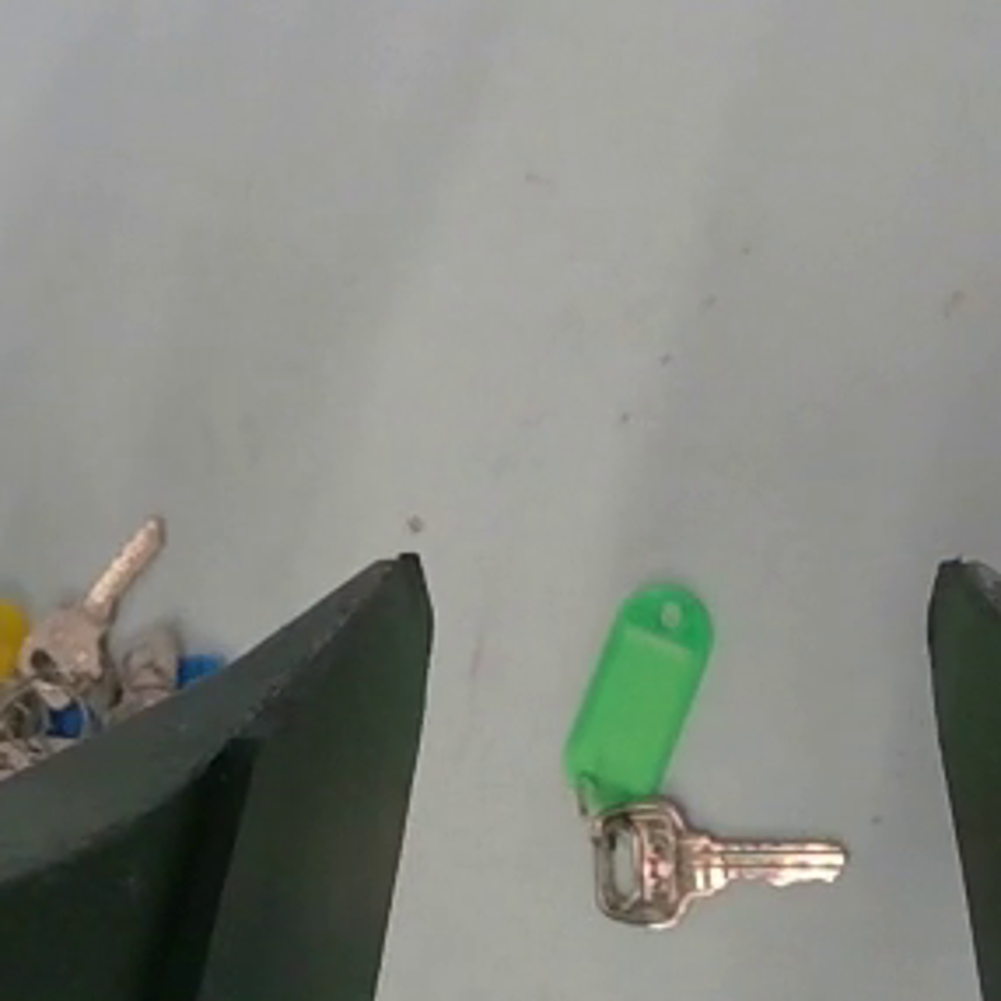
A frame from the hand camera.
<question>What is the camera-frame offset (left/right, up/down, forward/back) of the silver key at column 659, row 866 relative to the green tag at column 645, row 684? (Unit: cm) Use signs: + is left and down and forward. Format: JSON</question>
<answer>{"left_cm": -0.3, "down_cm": 3.5, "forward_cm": -1.0}</answer>
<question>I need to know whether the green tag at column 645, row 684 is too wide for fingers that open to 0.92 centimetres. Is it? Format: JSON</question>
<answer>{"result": true}</answer>
